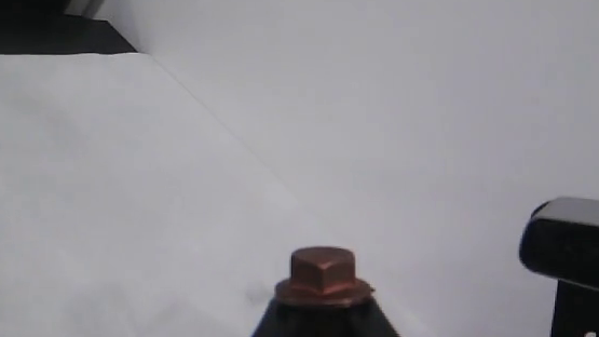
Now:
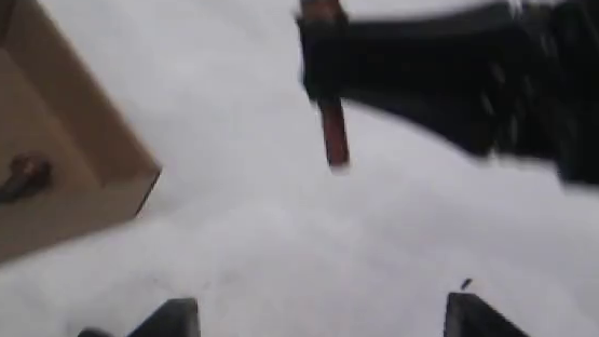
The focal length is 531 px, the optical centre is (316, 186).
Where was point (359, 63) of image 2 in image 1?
moved
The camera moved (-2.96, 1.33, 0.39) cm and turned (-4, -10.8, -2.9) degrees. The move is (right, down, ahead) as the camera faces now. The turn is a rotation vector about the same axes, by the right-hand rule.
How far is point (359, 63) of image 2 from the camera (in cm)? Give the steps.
Match in image 1: it moved, so can't triangulate
Depth by eye ≈ 22.9 cm
